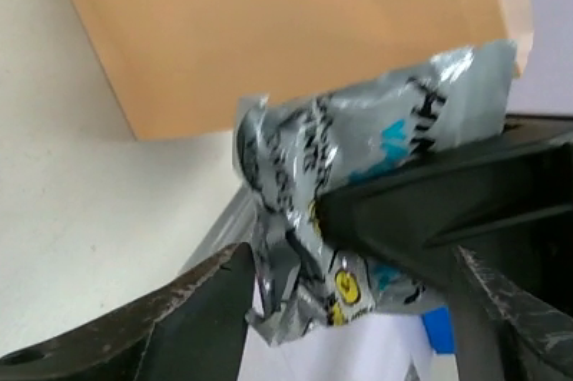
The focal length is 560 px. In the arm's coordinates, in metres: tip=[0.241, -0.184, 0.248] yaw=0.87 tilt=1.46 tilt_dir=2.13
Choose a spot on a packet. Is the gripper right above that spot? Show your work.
Packet: at (301, 148)
Spot straight below the gripper: (323, 258)
Gap right in the image ≈ -0.017 m
Gap up in the image ≈ 0.025 m
Image right, in the arm's axes = (cos(yaw), sin(yaw)) = (cos(0.87), sin(0.87)) = (0.645, 0.764)
Image up, in the arm's axes = (-sin(yaw), cos(yaw)) = (-0.764, 0.645)
Move = gap right * image right + gap up * image up = -0.017 * (0.645, 0.764) + 0.025 * (-0.764, 0.645) = (-0.030, 0.003) m
Target = tip + move = (0.241, -0.184) + (-0.030, 0.003) = (0.211, -0.181) m
Distance to move = sqrt((-0.030)^2 + 0.003^2) = 0.030 m
Lined up (within 0.02 m)? 0.030 >= 0.02, so no
